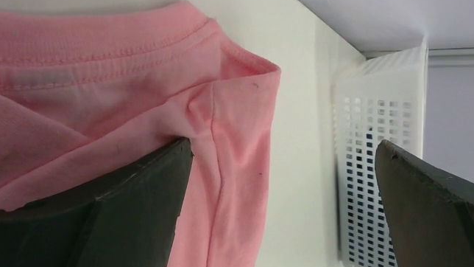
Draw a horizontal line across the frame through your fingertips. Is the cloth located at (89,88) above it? yes
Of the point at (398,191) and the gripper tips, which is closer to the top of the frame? the gripper tips
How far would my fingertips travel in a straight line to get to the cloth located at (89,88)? approx. 8.1 cm
